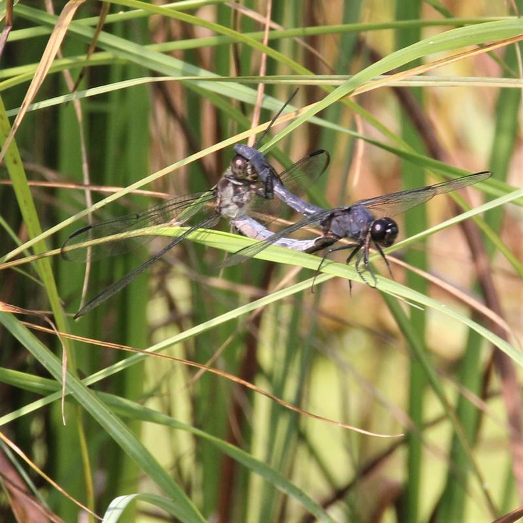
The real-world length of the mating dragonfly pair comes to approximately 0.096 metres.
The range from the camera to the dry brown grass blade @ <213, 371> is 0.208 metres.
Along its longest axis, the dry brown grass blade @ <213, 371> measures 0.073 metres.
